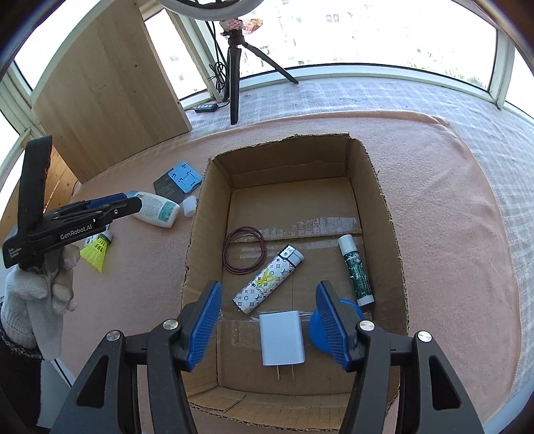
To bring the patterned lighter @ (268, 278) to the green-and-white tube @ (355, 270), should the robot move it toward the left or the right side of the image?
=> Right.
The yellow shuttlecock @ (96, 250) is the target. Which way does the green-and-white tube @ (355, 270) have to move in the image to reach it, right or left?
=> Left.
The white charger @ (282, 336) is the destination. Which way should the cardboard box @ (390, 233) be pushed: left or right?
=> Left.
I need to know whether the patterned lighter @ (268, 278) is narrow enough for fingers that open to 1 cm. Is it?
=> No.
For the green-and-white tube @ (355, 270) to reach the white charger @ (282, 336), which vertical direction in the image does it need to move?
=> Down.
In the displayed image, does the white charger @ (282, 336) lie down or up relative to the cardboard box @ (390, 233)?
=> Down.
